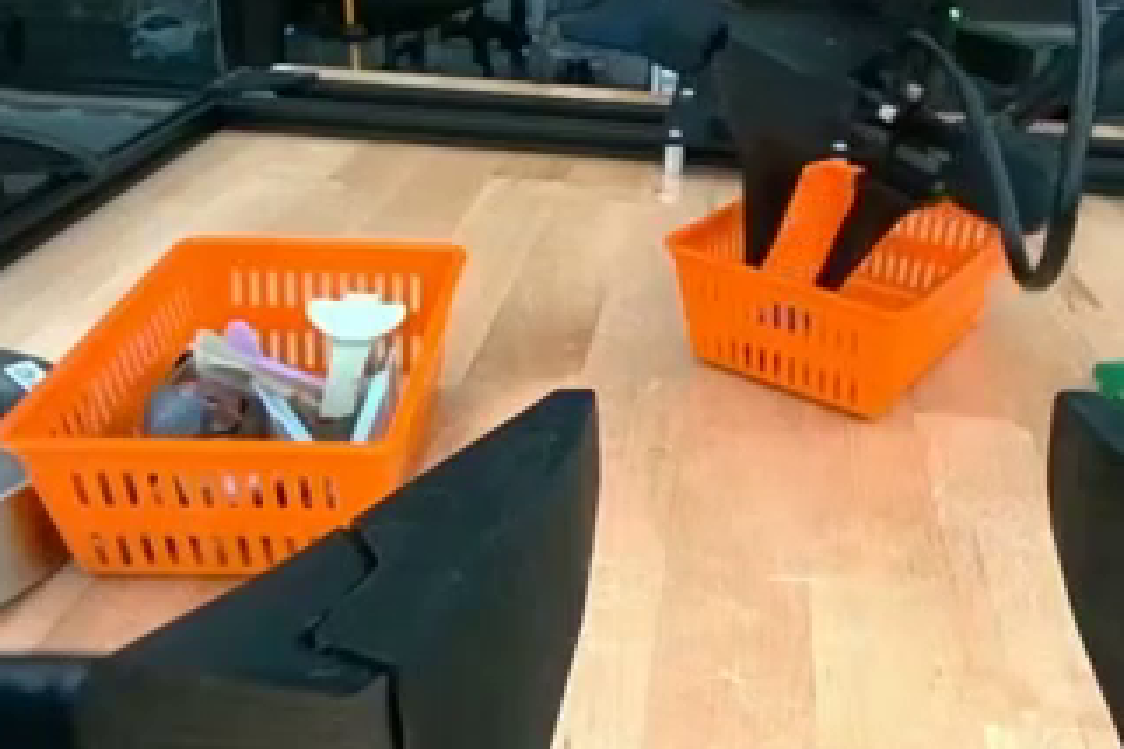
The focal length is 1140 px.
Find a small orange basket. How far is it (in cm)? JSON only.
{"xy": [169, 505], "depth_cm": 33.2}
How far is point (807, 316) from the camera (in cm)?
46.3
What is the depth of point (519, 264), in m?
0.597
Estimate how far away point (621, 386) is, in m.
0.484
